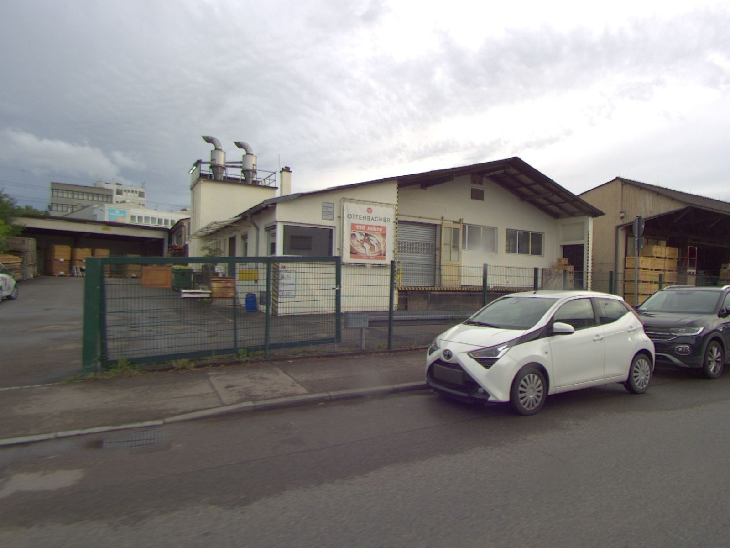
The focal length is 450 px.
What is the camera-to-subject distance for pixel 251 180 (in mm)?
33037

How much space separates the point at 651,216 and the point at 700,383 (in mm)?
25379

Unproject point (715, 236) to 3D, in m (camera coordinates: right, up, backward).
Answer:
(25.44, 2.63, -31.53)

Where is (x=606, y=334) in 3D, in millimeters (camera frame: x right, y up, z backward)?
(3383, -805, -6128)

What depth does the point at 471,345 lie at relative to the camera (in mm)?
5508

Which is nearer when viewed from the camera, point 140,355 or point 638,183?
point 140,355

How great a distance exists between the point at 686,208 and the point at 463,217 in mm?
15758

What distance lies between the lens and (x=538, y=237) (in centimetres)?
2448

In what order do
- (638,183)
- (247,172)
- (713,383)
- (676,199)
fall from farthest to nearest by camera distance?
(247,172)
(638,183)
(676,199)
(713,383)

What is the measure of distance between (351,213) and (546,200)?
12.7 m

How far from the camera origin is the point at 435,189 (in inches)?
829

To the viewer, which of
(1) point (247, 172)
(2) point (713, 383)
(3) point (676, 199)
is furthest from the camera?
(1) point (247, 172)

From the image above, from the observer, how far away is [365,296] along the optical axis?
55.6 ft

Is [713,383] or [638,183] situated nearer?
[713,383]

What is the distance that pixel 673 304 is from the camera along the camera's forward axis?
9511mm

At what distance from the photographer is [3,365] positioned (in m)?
6.94

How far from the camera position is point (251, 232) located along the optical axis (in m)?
17.8

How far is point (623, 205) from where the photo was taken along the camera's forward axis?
25.8 metres

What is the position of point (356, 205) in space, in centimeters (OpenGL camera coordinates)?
(-29, 243, -1659)

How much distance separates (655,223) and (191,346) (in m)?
30.1

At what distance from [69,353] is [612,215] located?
2744 cm

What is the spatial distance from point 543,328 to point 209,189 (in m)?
25.8

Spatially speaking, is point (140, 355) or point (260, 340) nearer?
point (140, 355)
